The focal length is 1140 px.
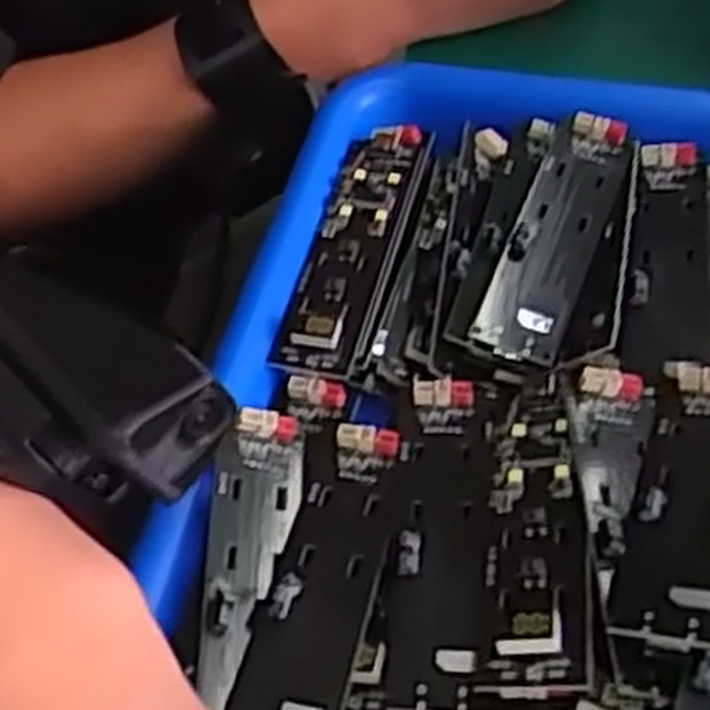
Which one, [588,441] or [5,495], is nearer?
[5,495]

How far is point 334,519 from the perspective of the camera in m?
0.289

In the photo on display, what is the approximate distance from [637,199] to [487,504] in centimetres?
12.0

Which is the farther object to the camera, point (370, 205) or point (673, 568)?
point (370, 205)

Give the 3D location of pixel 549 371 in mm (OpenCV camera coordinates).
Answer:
(51, 4, 310)

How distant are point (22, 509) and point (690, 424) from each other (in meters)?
0.168

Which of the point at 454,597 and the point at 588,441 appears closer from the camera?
the point at 454,597

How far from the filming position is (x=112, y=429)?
9.13 inches

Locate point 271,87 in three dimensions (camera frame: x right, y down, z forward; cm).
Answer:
(-3.3, -10.8, 45.2)

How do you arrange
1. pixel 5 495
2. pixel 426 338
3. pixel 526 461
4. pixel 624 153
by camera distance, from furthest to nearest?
pixel 624 153 → pixel 426 338 → pixel 526 461 → pixel 5 495

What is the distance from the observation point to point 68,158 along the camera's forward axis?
0.471m

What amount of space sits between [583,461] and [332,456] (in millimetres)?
63

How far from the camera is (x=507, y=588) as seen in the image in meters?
0.264

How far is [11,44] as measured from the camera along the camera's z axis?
1.592ft

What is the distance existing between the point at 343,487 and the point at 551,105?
0.477 feet

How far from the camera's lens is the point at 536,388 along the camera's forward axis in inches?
12.15

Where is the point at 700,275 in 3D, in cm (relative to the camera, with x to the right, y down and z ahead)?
(9.9, -2.3, 33.8)

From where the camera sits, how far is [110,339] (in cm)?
25.4

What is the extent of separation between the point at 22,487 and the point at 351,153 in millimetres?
173

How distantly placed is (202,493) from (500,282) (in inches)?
4.17

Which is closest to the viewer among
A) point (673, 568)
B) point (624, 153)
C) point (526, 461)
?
point (673, 568)

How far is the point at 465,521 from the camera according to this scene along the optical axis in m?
0.286

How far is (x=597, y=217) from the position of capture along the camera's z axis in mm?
342
